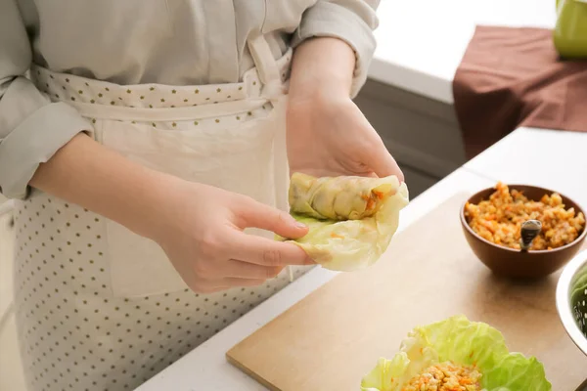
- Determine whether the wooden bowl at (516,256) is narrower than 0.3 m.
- Yes
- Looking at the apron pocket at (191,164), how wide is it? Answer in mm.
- That'd be about 212 mm.
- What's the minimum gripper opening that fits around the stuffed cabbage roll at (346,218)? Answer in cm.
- Something like 11.8 cm.
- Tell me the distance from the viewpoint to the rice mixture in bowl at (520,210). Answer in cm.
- Depth: 118.0 cm.
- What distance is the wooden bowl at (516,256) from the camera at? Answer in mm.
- Around 1103 mm.
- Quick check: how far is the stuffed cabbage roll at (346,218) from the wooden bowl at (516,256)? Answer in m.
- My estimate is 0.197 m.
